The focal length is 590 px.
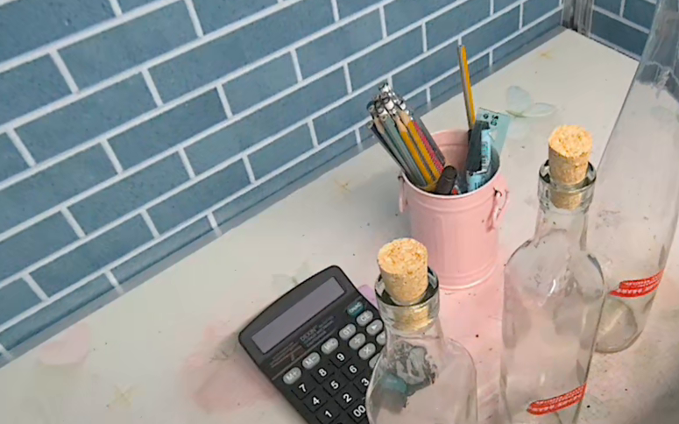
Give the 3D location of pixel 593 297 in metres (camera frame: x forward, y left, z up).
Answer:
(0.338, -0.156, -0.048)

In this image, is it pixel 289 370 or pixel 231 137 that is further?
pixel 231 137

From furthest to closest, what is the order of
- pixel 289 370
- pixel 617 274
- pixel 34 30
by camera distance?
1. pixel 34 30
2. pixel 289 370
3. pixel 617 274

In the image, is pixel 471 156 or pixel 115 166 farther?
pixel 115 166

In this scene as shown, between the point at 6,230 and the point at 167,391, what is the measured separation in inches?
7.94

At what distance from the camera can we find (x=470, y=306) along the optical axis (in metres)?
0.58

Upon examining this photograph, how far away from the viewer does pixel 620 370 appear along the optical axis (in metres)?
0.49

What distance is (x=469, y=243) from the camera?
56.9cm

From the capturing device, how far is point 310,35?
71.8cm

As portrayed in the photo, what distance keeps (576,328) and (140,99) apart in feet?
1.54

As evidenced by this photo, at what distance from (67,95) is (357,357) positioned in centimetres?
33.3

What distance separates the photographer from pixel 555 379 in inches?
14.94

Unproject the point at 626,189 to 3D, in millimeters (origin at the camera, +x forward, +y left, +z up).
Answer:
(409, -210, 16)

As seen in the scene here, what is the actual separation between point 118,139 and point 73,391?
22.9cm

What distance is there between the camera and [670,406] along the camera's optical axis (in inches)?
17.82

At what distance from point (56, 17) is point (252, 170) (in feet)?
0.76

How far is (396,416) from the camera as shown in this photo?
0.31m

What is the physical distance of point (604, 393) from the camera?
0.48 m

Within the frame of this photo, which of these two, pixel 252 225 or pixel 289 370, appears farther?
pixel 252 225

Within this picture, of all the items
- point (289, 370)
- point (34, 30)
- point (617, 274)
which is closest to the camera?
point (617, 274)

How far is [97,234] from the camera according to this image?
0.68 meters

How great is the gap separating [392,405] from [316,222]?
16.25 inches

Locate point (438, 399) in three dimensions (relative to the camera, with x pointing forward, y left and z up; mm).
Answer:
(301, -53, -94)
